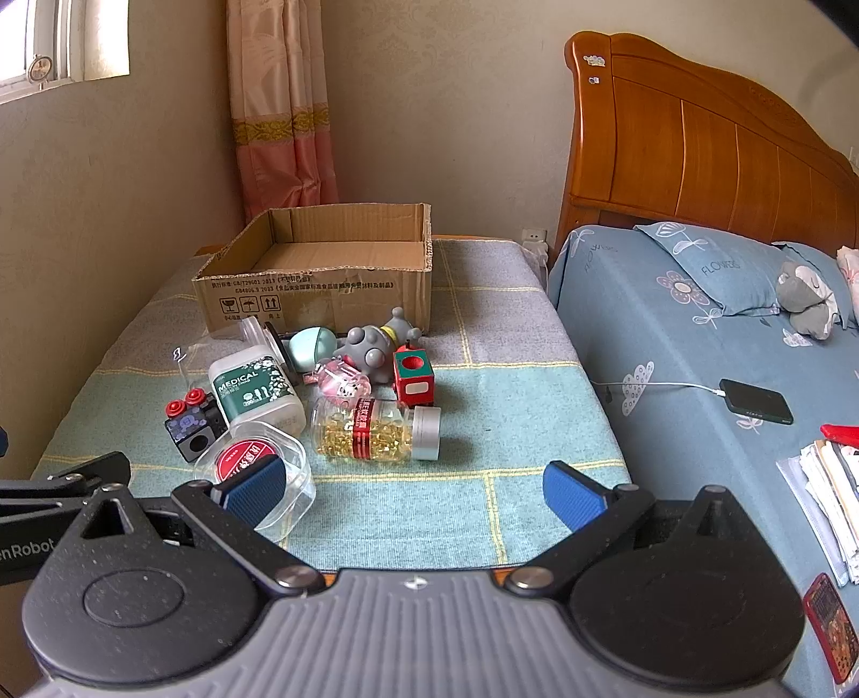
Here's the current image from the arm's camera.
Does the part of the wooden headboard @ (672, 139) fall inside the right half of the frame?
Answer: Yes.
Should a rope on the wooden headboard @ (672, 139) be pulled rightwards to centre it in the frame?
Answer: No.
